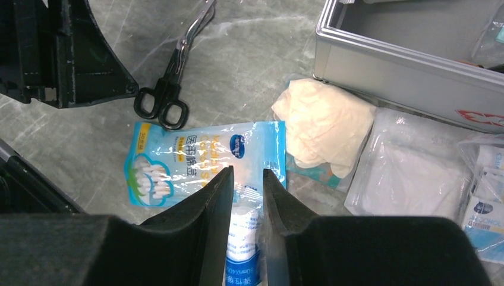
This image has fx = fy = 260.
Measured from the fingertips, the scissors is 16.9 cm away.
